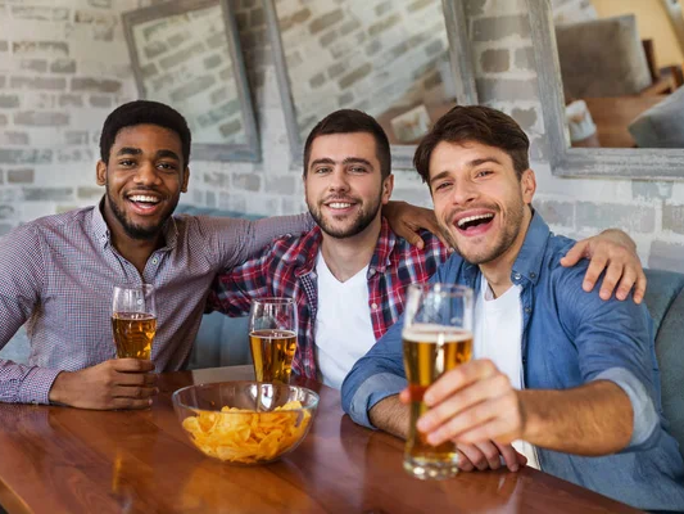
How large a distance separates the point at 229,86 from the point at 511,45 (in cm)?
188

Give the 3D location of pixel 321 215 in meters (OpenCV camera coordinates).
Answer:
(-0.05, -0.11, 2.40)

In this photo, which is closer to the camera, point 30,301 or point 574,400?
point 574,400

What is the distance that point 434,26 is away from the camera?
10.2 feet

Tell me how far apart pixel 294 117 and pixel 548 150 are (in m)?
1.51

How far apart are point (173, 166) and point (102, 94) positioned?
3171mm

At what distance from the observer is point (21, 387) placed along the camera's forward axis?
5.91 ft

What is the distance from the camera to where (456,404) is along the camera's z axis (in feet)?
3.43

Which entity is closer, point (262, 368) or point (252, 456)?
point (252, 456)

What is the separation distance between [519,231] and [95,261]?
42.2 inches

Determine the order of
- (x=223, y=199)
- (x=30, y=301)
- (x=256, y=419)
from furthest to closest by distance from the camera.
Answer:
(x=223, y=199) → (x=30, y=301) → (x=256, y=419)

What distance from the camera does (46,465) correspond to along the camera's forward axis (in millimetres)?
1436

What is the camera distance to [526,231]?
1.87m

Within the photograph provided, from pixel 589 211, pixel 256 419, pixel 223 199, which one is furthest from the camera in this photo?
pixel 223 199

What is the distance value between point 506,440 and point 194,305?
4.82ft

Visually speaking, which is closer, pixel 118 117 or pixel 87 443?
pixel 87 443

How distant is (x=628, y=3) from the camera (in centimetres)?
249

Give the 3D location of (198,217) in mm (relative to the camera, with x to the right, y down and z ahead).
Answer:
(-405, -110, 2545)

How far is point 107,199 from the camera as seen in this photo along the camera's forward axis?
93.5 inches

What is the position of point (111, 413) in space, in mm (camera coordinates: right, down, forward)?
(-446, 301, 1743)

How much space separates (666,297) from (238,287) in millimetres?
1135

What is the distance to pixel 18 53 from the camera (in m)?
5.02

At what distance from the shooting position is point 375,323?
2.33 meters
